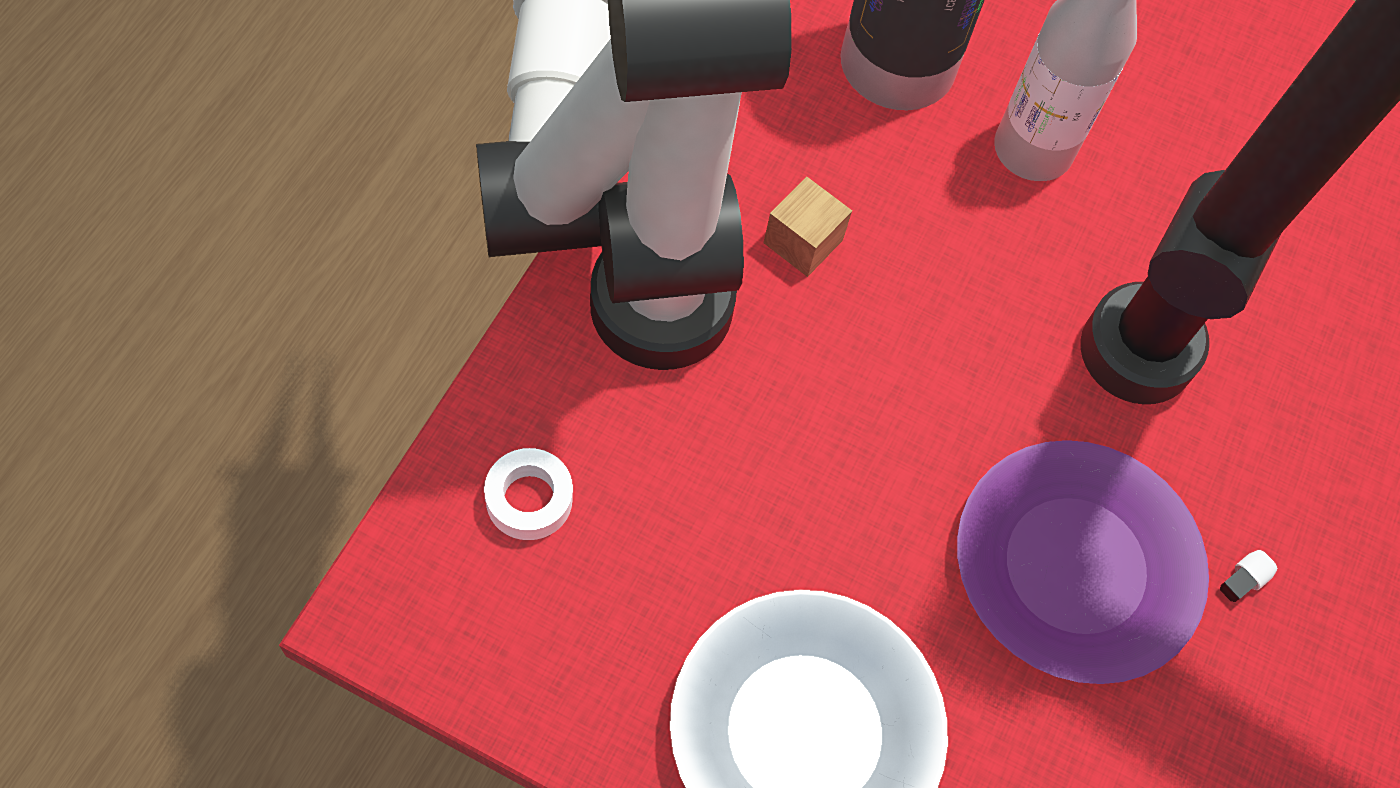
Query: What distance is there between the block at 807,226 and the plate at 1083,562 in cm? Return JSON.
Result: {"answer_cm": 28.6}
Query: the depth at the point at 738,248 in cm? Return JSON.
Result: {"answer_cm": 94.5}
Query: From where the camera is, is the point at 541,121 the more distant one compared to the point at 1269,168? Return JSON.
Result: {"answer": true}
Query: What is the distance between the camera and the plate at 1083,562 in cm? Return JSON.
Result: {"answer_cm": 100.0}
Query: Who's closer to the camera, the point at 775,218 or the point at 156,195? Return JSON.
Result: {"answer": "point at 775,218"}
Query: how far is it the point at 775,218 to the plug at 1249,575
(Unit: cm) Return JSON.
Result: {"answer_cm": 38.6}
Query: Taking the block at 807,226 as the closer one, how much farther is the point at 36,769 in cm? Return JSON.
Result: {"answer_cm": 52.9}
